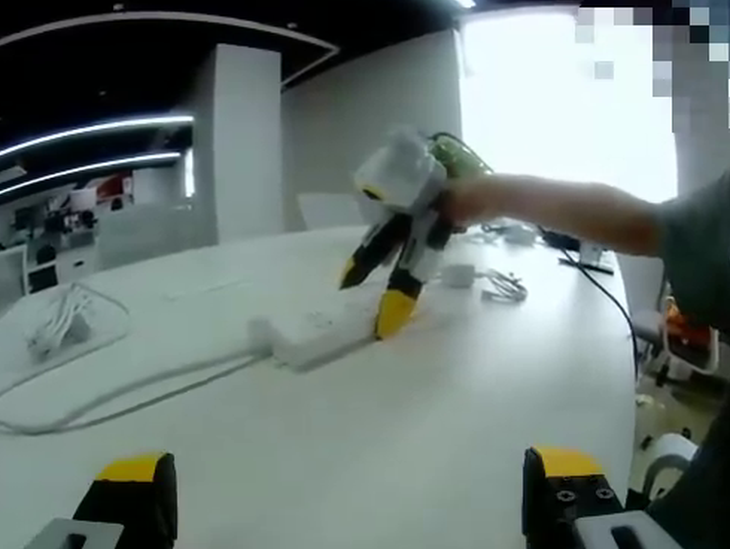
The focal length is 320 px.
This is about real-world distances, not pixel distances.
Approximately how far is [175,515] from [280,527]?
5.2 centimetres

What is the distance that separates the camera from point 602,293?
47.0cm

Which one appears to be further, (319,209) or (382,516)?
(319,209)

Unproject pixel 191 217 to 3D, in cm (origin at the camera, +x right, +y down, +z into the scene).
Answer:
(-69.9, -25.0, 113.5)

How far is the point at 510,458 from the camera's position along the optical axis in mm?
137

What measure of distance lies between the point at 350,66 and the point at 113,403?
2871mm

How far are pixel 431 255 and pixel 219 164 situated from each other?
2.206m

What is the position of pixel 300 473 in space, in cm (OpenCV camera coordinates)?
(-3.0, 9.4, 12.6)

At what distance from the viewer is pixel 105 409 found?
138 millimetres

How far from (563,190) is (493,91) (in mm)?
1960

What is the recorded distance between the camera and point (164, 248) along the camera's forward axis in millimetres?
1110

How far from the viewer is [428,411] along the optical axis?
178 millimetres

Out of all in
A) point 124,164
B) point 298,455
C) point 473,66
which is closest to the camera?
point 298,455

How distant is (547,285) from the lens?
0.484 meters

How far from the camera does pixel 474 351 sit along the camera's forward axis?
0.255 m

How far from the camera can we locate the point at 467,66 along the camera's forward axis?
1764mm

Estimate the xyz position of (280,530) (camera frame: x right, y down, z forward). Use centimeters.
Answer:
(-3.3, 10.4, 9.4)

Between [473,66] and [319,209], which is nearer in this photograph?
[319,209]

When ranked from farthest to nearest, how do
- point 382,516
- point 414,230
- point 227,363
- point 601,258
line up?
point 601,258 → point 414,230 → point 227,363 → point 382,516

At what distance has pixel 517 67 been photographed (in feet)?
5.115

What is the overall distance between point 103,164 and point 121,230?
10.767 feet

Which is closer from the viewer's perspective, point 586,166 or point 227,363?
point 227,363

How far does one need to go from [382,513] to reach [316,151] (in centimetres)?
290.8
